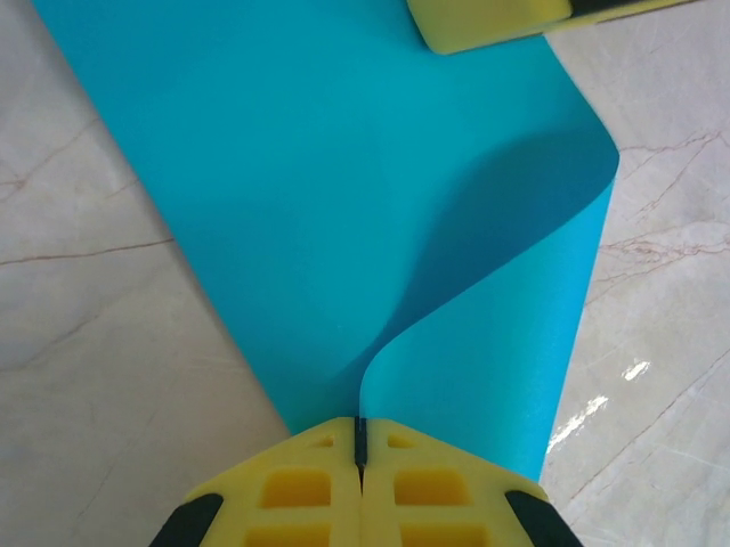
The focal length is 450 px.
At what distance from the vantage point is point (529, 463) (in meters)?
0.111

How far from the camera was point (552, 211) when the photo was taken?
0.349 feet

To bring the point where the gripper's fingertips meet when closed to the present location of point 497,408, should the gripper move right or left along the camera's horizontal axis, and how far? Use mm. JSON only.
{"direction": "right", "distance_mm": 31}

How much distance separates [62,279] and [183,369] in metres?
0.025

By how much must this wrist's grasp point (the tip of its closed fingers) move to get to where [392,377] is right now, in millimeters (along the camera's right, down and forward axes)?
(6, -13, 2)

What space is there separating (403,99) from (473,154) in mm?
20

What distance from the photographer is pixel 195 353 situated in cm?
8.3

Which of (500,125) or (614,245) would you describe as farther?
(614,245)

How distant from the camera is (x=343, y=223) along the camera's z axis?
0.089 m

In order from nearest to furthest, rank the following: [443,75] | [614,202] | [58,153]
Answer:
[58,153] < [443,75] < [614,202]

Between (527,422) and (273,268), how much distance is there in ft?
0.231

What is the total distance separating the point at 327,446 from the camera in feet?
0.257

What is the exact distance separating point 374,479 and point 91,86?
3.03 inches

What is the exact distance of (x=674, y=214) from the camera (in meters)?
0.135

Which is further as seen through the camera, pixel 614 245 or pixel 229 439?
pixel 614 245

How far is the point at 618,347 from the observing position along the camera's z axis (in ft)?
0.423

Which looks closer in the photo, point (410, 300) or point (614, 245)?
point (410, 300)

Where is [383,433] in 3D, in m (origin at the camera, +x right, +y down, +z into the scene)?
(0.005, 0.029, 0.082)

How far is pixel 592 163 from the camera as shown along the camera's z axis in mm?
110

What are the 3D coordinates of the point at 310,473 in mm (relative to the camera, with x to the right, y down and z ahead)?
(-8, 31, 70)

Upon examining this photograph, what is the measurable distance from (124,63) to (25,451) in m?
0.067

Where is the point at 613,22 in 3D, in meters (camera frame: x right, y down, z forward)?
(0.069, -0.068, 0.120)

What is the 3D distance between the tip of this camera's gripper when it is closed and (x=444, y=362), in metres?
0.025

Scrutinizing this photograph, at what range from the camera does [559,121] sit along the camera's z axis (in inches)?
4.24

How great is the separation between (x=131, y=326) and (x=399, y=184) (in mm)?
58

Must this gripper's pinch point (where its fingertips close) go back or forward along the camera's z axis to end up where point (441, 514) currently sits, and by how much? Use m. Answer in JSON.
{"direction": "back", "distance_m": 0.035}

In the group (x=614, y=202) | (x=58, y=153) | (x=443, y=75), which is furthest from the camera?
(x=614, y=202)
